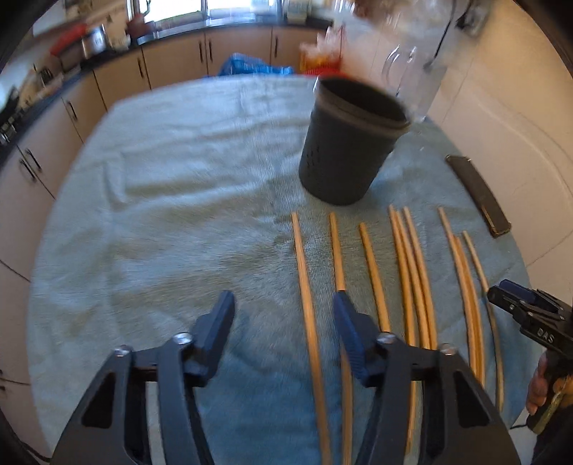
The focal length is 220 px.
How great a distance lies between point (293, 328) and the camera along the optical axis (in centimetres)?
14.6

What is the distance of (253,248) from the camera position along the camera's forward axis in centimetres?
17.4

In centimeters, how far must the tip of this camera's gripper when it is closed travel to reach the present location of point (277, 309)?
2.8

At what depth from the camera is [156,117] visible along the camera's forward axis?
0.875 feet

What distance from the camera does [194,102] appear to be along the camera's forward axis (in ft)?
0.957

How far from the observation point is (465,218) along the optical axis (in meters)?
0.223

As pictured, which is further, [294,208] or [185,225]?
[294,208]

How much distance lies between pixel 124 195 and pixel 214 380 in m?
0.201

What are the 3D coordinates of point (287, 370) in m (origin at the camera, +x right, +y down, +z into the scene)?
(0.002, 0.090, 0.131)

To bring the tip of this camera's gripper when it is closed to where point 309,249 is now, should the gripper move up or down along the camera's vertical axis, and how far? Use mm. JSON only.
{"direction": "up", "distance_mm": 26}

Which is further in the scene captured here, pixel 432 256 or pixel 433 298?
pixel 432 256

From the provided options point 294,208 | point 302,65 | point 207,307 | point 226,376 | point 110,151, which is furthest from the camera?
point 302,65

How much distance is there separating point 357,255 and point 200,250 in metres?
0.130

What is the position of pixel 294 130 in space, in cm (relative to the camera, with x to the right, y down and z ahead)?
(1.2, -14.1, 26.2)

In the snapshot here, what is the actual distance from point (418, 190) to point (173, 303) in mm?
284

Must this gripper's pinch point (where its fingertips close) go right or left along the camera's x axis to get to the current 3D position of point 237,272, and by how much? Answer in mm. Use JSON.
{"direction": "left", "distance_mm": 36}

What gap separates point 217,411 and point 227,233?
14.0 centimetres

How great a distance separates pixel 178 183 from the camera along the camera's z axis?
7.90 inches

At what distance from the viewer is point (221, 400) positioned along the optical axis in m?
0.115

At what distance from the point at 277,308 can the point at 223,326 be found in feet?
0.211

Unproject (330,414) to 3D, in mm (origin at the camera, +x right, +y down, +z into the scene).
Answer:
(32, 123, 115)

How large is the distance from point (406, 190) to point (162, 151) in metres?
0.299

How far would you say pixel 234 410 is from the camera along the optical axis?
112 millimetres

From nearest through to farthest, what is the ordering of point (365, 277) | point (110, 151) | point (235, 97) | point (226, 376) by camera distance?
point (226, 376) → point (365, 277) → point (110, 151) → point (235, 97)

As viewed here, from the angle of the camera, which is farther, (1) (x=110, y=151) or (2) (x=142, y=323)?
(1) (x=110, y=151)

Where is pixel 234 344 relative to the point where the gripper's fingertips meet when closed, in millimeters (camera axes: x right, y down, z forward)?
(-34, 38, 6)

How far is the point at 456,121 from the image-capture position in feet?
1.296
